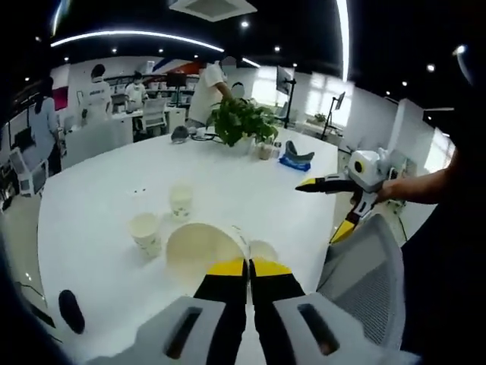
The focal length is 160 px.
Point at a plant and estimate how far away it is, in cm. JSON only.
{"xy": [238, 119], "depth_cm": 74.8}
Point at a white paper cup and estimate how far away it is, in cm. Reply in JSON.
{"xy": [144, 226], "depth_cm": 26.9}
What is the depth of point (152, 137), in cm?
282.8
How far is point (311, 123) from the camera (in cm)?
381.0
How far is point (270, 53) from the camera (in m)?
3.96
